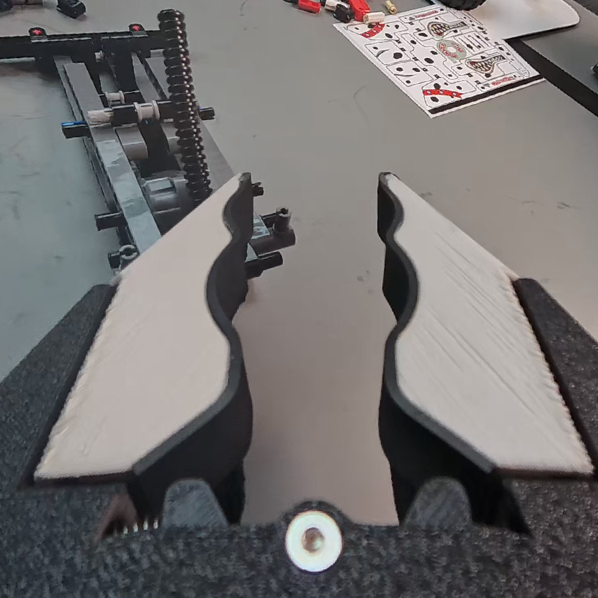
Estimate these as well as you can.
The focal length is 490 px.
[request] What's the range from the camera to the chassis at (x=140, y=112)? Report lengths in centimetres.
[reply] 17.4 cm
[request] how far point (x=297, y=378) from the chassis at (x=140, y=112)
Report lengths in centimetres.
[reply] 11.5 cm
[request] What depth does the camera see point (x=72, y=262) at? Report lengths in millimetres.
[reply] 195 mm
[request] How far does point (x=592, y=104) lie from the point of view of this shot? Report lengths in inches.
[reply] 13.6 in
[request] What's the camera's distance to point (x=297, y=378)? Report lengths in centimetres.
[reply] 19.2 cm
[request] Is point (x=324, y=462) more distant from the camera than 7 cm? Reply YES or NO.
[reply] YES
